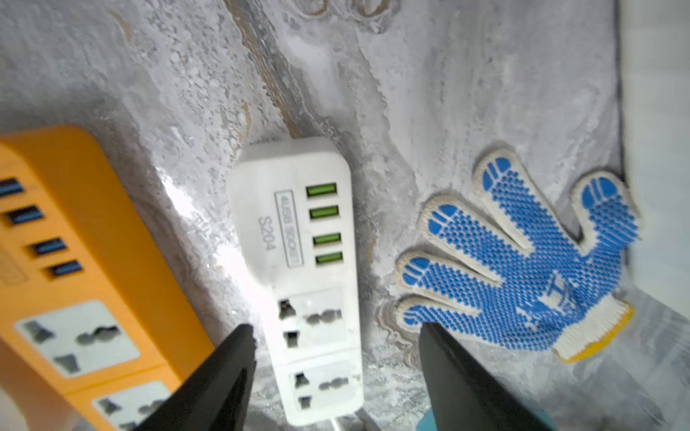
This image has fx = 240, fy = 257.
> Which of the white power strip at (288, 178) or the glove could the wrist camera touch with a longer straight move?
the glove
> With focus locked on the orange socket strip at (99, 320), does the glove sit in front of the focus or behind the focus?
behind the focus
> In standard image pixel coordinates, would the check x(the orange socket strip at (99, 320)) > x(the glove) pass?
no
> Wedging a spacer between the glove and the white power strip at (288, 178), should it be placed just right or left of the white power strip at (288, 178) in the image?
right
> In a frame centered on the white power strip at (288, 178) with image x pointing right, is the x coordinate of the orange socket strip at (99, 320) positive or negative?
negative
> Rotating the picture 90 degrees counterclockwise, which would sit farther left, the white power strip at (288, 178) or the orange socket strip at (99, 320)?
the white power strip
